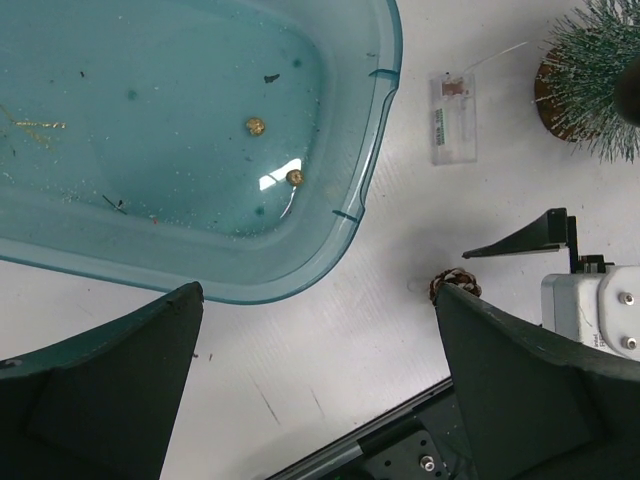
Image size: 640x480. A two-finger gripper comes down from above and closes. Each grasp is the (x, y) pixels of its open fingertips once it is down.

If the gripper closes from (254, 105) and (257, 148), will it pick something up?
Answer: Yes

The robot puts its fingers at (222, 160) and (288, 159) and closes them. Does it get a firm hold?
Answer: No

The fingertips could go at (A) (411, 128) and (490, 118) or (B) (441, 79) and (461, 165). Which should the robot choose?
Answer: A

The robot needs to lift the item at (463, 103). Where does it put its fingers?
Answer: [[422, 119], [480, 119]]

